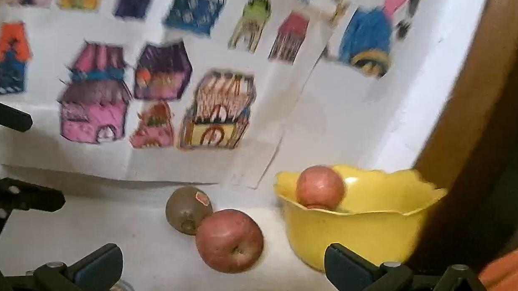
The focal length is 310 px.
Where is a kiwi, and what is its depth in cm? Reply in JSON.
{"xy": [187, 209], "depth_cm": 35.2}
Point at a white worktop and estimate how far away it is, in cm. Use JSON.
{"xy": [144, 234], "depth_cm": 34.8}
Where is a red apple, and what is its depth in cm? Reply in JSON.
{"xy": [229, 240], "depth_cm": 30.8}
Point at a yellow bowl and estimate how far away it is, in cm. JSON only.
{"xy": [358, 229], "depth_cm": 28.6}
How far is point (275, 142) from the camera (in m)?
0.41
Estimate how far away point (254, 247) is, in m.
0.32
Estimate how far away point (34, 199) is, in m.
0.18
